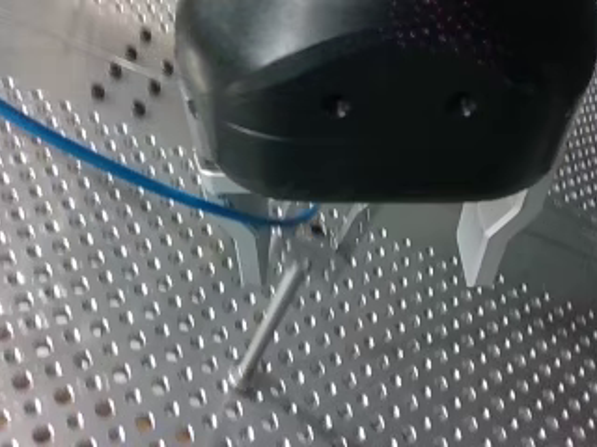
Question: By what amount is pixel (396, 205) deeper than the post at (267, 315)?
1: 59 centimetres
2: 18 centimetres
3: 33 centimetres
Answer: 2

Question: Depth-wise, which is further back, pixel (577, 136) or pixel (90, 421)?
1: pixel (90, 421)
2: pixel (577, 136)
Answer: 2

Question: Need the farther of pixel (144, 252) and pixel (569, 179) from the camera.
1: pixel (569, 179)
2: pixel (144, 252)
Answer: 1

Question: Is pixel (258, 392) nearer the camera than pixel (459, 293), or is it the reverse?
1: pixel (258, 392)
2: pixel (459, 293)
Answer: 1

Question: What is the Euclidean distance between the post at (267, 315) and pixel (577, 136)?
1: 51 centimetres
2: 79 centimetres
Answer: 1

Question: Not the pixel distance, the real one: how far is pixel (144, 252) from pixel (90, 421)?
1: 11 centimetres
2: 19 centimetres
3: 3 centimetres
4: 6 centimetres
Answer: 1

